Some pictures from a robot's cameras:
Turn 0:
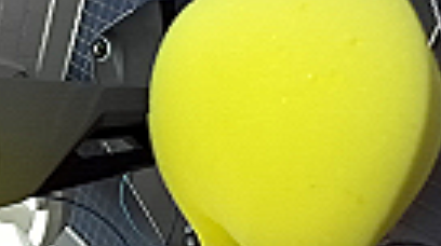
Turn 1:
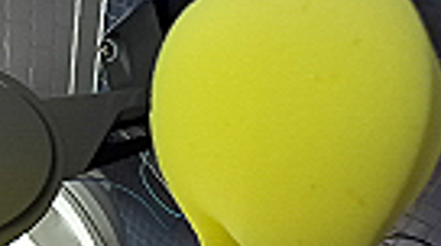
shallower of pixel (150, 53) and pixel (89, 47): Pixel (150, 53)
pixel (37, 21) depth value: 106.8 cm
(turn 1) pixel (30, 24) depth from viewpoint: 105.5 cm
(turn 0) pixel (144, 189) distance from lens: 56.0 cm
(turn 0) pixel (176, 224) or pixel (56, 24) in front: Pixel (176, 224)
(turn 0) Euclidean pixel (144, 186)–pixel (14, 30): 83.1 cm
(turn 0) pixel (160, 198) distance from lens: 54.0 cm
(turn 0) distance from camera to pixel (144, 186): 56.1 cm
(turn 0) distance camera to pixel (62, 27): 105.8 cm
